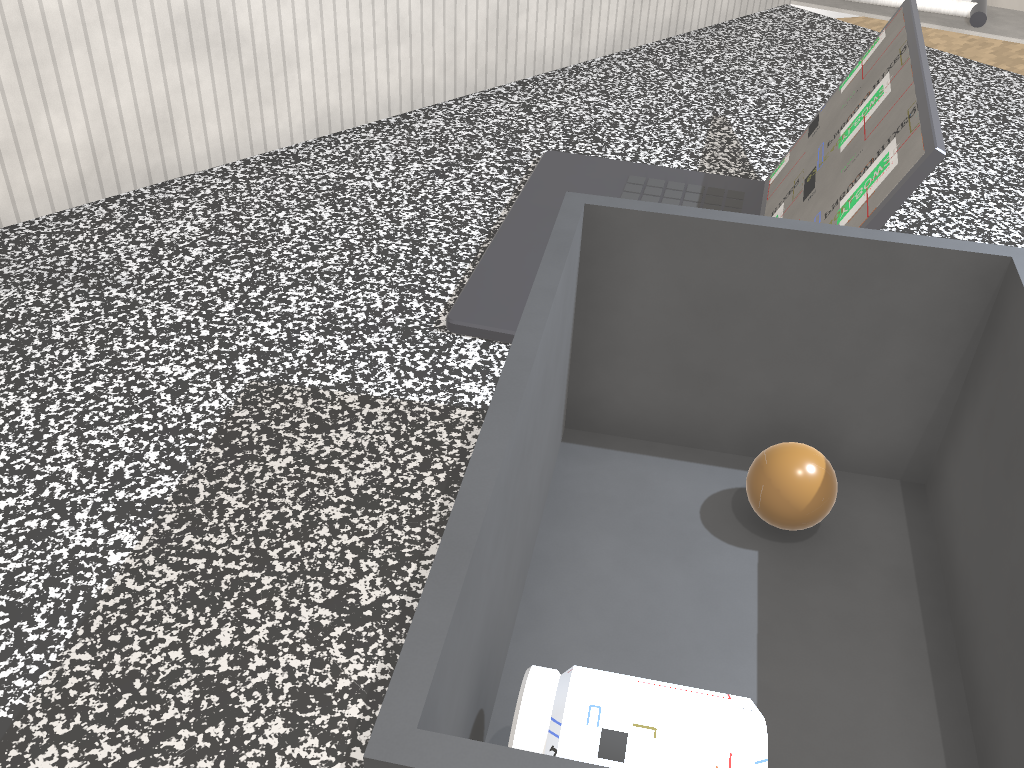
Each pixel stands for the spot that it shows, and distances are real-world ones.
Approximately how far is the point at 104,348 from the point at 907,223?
2.339ft

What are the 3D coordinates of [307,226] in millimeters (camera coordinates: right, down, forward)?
(-182, -140, 899)

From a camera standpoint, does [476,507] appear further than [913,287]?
No

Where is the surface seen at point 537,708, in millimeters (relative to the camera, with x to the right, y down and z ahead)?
(10, 133, 413)

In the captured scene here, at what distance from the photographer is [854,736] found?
496mm

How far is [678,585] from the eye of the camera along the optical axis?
22.49 inches

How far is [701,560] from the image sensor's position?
587mm

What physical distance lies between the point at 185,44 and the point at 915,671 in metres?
0.781

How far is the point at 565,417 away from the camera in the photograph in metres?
0.675

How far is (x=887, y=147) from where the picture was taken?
681mm

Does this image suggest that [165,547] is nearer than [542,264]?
No

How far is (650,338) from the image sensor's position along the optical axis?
0.625 m

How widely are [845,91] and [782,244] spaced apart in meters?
0.378

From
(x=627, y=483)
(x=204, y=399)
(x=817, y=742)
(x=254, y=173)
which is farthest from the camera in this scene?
(x=254, y=173)

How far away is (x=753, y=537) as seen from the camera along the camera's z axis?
1.981 feet

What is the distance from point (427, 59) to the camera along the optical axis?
3.617 feet

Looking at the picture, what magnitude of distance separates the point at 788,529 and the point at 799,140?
0.475 meters
